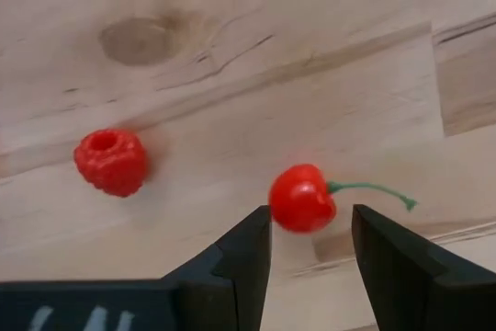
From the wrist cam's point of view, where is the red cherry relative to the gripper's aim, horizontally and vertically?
Left by 0.2 inches and up by 0.2 inches
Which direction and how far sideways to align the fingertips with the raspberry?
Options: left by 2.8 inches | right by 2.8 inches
left by 2.8 inches
